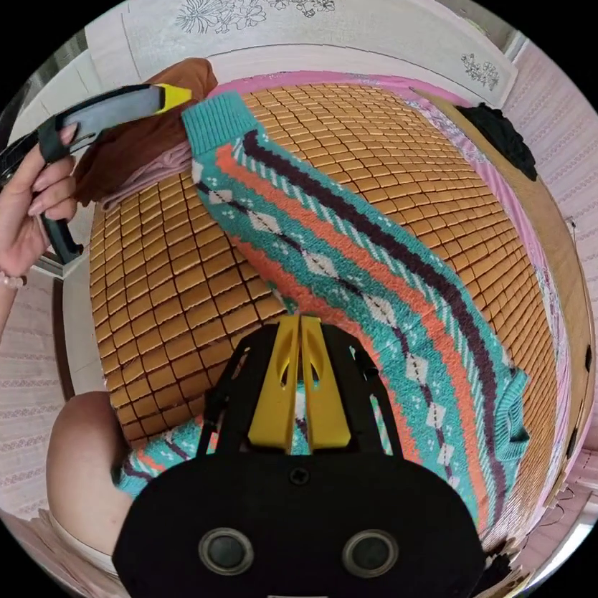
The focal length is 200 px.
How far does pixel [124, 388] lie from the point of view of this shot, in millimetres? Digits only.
211
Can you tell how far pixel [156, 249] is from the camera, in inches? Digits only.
10.5
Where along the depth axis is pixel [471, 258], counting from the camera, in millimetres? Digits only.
302
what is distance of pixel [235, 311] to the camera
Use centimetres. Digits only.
24.9
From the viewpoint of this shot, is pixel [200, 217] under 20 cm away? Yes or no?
No.
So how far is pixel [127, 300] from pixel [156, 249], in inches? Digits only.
3.7
